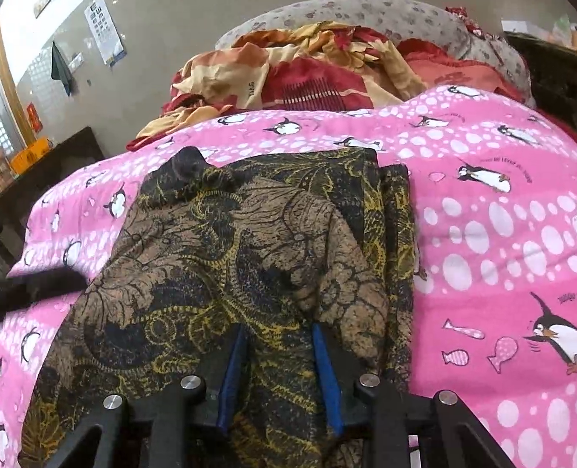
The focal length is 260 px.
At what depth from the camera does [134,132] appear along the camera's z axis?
135.9 centimetres

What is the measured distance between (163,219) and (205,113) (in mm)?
317

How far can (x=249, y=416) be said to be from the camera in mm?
82

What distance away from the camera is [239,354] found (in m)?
0.093

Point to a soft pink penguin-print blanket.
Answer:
(506, 228)

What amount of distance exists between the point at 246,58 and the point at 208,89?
5.42 inches

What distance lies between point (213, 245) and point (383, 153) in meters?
0.185

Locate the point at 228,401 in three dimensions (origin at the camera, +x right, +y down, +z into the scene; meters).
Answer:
(-0.018, 0.050, 0.066)

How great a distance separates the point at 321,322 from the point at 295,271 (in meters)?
0.030

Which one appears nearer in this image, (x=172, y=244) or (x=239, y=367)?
(x=239, y=367)

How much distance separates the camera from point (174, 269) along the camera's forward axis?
135mm

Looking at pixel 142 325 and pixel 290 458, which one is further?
pixel 142 325

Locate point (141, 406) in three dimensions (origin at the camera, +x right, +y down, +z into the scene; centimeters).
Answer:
(-4.4, 5.1, 5.7)

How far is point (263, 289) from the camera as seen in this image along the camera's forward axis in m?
0.126

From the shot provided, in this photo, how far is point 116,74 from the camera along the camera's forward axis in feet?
3.363

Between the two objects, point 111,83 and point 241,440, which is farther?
point 111,83

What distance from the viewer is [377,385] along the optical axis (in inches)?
2.64

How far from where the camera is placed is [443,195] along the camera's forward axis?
0.581 ft
